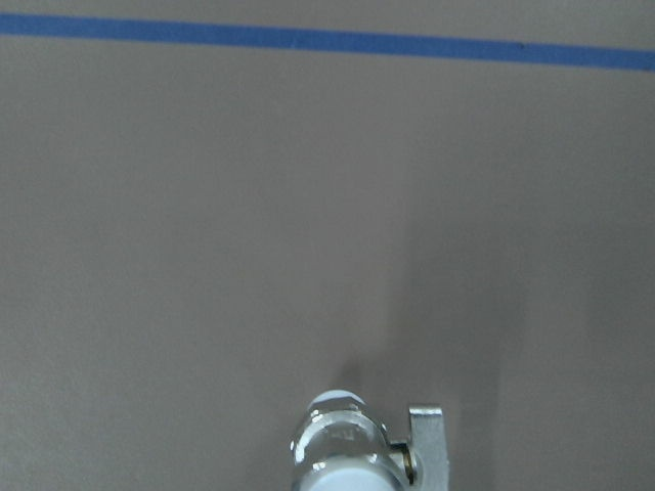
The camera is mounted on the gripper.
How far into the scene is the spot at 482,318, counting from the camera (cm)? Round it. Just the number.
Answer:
23
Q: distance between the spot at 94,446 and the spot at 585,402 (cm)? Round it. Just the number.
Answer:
24
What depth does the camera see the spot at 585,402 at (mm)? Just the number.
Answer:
235
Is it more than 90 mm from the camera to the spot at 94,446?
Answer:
yes
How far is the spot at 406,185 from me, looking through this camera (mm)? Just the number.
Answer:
227
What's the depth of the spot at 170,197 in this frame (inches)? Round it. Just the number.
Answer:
9
